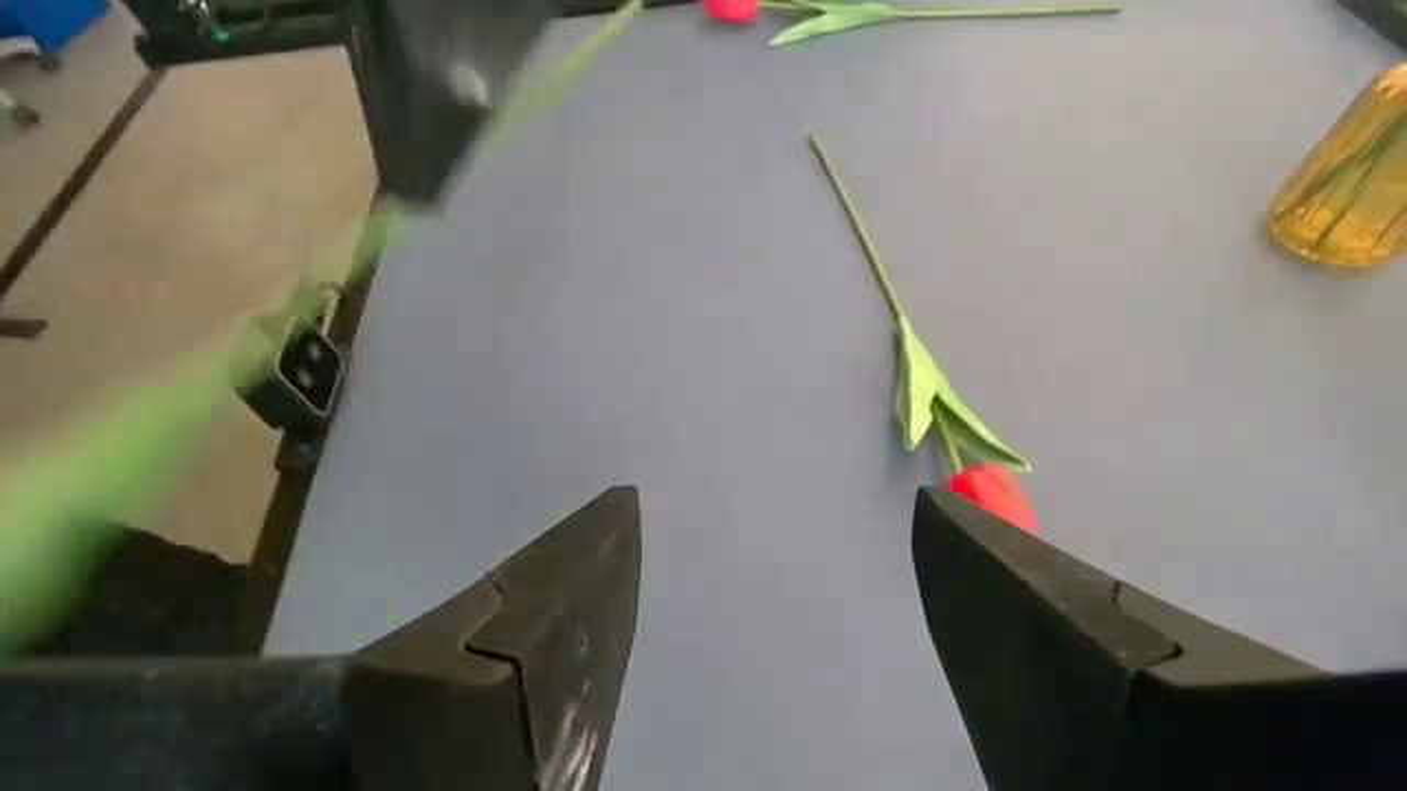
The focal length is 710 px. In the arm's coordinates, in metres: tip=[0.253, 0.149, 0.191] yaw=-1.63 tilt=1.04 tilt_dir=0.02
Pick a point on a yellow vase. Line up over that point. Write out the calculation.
Yellow vase: at (1342, 201)
Going straight down, the gripper lands at: (812, 783)
Offset right in the picture ≈ 0.302 m
Offset up in the picture ≈ 0.262 m
Picture right, in the arm's axes = (cos(yaw), sin(yaw)) = (cos(-1.63), sin(-1.63)) = (-0.059, -0.998)
Picture up, in the arm's axes = (-sin(yaw), cos(yaw)) = (0.998, -0.059)
Move = offset right × picture right + offset up × picture up = 0.302 × (-0.059, -0.998) + 0.262 × (0.998, -0.059) = (0.244, -0.317) m
Target = tip + move = (0.253, 0.149) + (0.244, -0.317) = (0.497, -0.168) m
Distance to move = √(0.244² + (-0.317)²) = 0.400 m
Already lined up (within 0.02 m)? 0.400 ≥ 0.02, so no
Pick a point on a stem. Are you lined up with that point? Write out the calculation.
Stem: at (847, 205)
Going straight down, the gripper lands at: (812, 783)
Offset right in the picture ≈ 0.050 m
Offset up in the picture ≈ 0.328 m
Picture right, in the arm's axes = (cos(yaw), sin(yaw)) = (cos(-1.63), sin(-1.63)) = (-0.059, -0.998)
Picture up, in the arm's axes = (-sin(yaw), cos(yaw)) = (0.998, -0.059)
Move = offset right × picture right + offset up × picture up = 0.050 × (-0.059, -0.998) + 0.328 × (0.998, -0.059) = (0.324, -0.069) m
Target = tip + move = (0.253, 0.149) + (0.324, -0.069) = (0.577, 0.080) m
Distance to move = √(0.324² + (-0.069)²) = 0.331 m
Lined up (within 0.02 m)? 0.331 ≥ 0.02, so no
